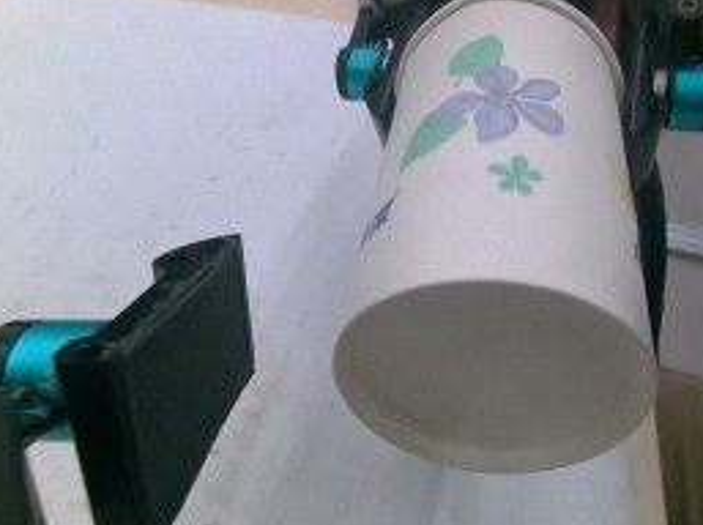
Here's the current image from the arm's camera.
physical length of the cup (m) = 0.108
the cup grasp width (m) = 0.048
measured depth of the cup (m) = 0.093
